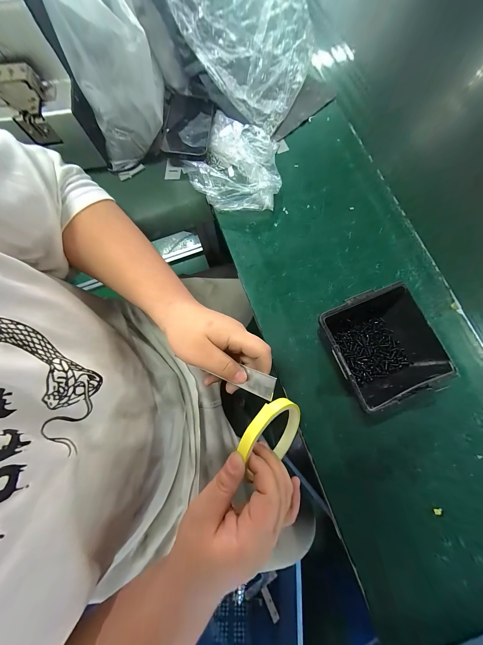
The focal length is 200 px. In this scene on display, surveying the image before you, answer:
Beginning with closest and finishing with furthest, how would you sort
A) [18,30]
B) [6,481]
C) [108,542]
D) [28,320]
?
[6,481], [28,320], [108,542], [18,30]

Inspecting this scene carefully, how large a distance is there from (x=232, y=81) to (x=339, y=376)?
0.519 meters

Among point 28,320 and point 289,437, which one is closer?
point 28,320

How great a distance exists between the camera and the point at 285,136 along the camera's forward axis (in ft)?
1.164

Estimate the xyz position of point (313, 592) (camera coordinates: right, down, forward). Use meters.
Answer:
(0.283, 1.064, 0.804)

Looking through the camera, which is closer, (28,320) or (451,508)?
(28,320)

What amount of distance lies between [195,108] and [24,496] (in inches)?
22.95

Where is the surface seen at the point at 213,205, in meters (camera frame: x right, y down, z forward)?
(-0.045, -0.186, 0.324)

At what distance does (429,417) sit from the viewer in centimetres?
27.2

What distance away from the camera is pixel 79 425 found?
197 mm

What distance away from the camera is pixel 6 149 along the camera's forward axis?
0.185 meters

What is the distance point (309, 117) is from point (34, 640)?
0.674m

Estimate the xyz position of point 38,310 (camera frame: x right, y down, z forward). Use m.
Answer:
(-0.179, -0.011, 0.179)

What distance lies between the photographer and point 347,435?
0.874 feet

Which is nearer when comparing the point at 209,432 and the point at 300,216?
the point at 300,216

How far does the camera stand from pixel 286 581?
2.754ft

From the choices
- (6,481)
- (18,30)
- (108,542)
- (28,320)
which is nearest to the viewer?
(6,481)

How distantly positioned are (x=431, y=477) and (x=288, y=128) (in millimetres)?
574

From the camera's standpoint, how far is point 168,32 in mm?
328

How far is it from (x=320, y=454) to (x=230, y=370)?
0.173 metres

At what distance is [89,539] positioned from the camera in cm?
18.8

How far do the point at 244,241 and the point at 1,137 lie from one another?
0.267 meters

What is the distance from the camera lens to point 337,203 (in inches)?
13.04
